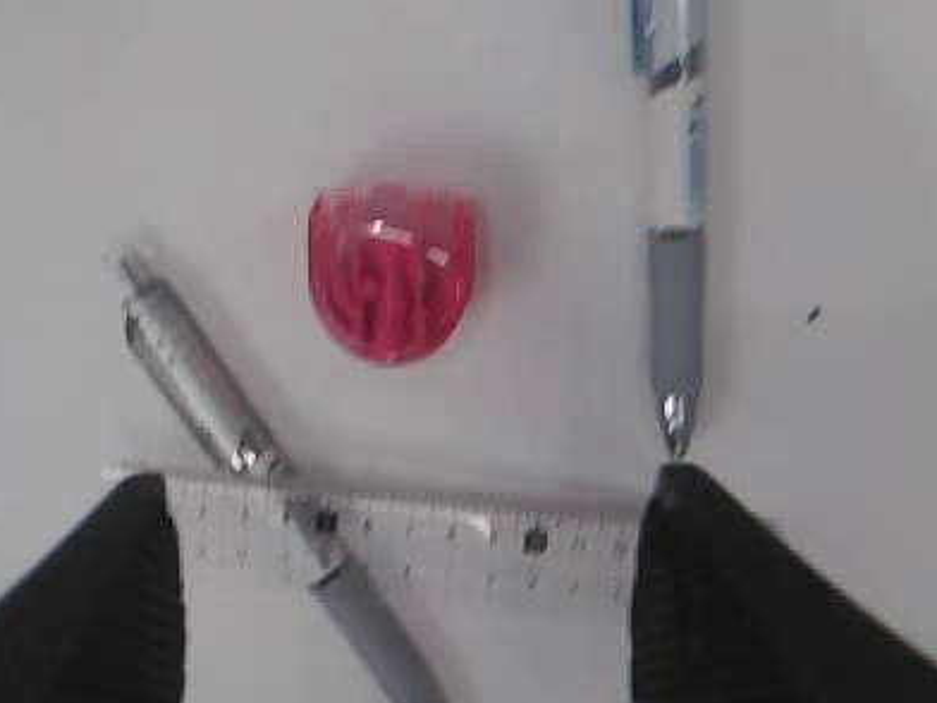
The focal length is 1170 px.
When a scanner sweeps this picture from top to bottom, does it reach the blue-grey pen @ (670,168) earlier than the grey pen @ (268,481)?
[a] yes
[b] no

[a] yes

Which direction, left or right as seen in the image, should the grey pen @ (268,481) be nudged to get it closer to the blue-grey pen @ (670,168)?
[a] left
[b] right

[b] right

A robot computes the horizontal offset from the blue-grey pen @ (670,168) to the grey pen @ (268,481) in image pixels, with x increasing rightward. Is that offset positive or negative?
[a] negative
[b] positive

[a] negative

